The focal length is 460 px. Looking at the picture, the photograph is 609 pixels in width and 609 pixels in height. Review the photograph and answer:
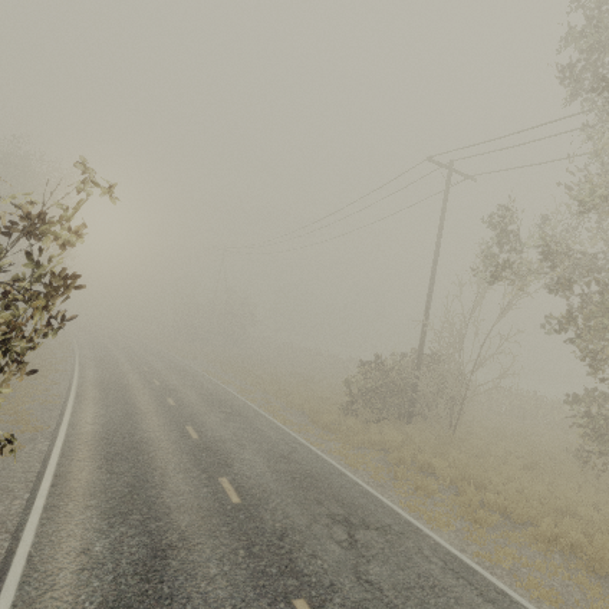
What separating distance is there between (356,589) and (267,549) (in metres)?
1.73

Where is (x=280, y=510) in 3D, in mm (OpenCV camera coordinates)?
(-466, 4311, 9415)

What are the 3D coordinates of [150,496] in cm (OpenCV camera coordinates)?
(-317, 401, 962)

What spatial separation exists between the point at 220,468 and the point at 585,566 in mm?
8330

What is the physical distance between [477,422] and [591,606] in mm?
16057

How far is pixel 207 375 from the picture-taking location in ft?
96.6

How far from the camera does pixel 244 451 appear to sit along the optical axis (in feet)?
43.8

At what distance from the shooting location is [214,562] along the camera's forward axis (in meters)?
7.22

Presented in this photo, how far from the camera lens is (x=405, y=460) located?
1447 cm

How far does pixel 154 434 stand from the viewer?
1425 centimetres

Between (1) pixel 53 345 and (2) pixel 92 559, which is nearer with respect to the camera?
(2) pixel 92 559

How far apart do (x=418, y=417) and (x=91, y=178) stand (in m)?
19.2

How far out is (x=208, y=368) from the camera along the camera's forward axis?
113 ft

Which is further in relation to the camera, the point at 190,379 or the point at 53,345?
the point at 53,345

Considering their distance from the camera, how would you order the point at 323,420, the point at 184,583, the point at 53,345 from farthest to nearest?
1. the point at 53,345
2. the point at 323,420
3. the point at 184,583

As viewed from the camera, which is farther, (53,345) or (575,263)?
(53,345)

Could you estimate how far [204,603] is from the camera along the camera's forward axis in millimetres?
6156

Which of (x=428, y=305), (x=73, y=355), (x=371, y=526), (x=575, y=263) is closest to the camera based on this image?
(x=371, y=526)

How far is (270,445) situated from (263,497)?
435 centimetres

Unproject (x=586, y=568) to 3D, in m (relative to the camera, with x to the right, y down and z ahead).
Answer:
(5.60, 5.24, 8.50)

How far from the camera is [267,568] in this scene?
7149mm

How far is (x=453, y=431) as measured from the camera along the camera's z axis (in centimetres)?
1827
